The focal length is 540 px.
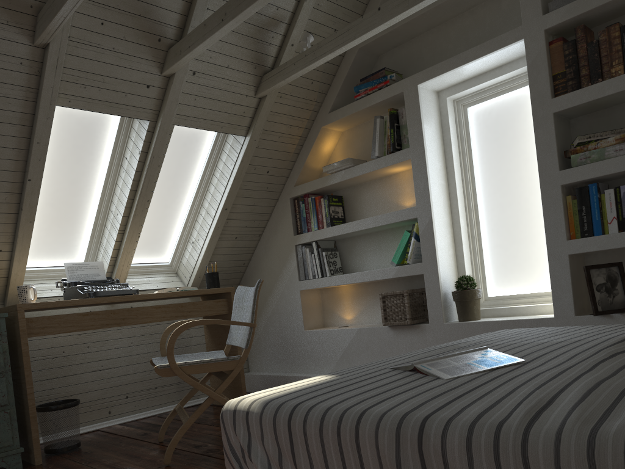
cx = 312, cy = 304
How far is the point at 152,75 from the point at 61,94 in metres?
0.45

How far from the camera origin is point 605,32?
91.5 inches

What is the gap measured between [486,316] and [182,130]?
213cm

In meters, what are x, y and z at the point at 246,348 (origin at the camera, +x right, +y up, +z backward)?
(-0.31, -0.21, -2.52)

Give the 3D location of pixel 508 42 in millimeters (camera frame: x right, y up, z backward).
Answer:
(941, 1259, -2582)

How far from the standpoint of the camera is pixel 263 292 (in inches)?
160

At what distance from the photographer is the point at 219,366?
2.48m

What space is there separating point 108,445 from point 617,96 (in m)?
3.01

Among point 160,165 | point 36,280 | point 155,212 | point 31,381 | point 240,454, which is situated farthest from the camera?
point 155,212

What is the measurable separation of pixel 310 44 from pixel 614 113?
5.45 feet

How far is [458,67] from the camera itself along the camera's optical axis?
109 inches

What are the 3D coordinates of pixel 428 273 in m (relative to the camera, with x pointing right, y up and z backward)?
(0.65, 0.17, -3.02)

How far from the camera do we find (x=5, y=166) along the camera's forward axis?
257cm

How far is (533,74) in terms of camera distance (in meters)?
2.51

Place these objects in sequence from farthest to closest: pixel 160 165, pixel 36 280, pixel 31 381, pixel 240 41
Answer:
pixel 36 280 → pixel 160 165 → pixel 240 41 → pixel 31 381

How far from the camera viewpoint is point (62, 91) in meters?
2.49

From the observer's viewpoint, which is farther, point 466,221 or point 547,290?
point 466,221

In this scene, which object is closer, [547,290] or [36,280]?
[547,290]

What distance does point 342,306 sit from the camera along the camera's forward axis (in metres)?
3.77

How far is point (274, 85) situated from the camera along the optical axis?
300cm

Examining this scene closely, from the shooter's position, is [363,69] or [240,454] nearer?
[240,454]

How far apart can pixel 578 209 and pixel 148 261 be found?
9.21 ft

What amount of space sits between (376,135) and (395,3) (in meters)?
0.85
